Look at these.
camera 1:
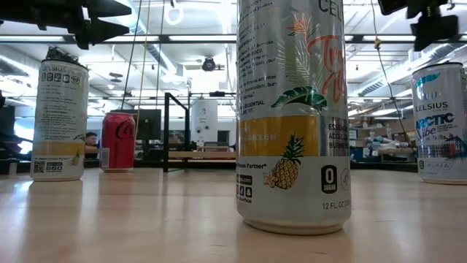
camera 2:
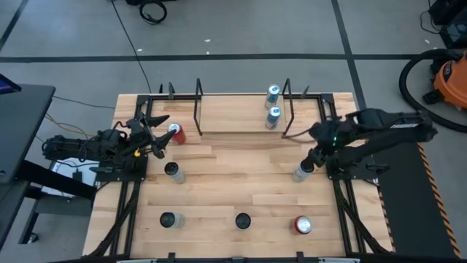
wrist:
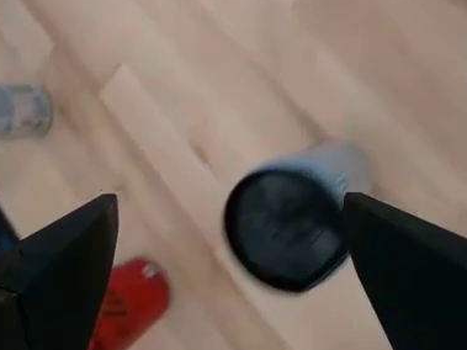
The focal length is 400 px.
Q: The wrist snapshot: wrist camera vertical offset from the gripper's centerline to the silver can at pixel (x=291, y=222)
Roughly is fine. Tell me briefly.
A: Should be 37 mm down.
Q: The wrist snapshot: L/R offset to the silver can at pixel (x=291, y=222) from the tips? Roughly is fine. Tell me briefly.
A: 29 mm right, roughly.
